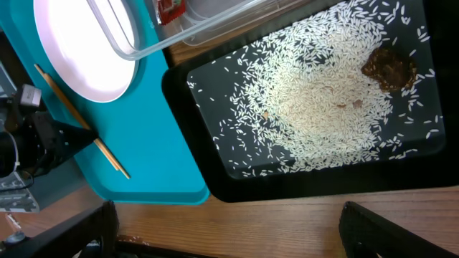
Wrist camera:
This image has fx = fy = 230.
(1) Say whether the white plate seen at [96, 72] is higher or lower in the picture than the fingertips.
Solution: Higher
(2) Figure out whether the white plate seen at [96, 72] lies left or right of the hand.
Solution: Left
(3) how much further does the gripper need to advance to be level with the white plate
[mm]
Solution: Approx. 289 mm
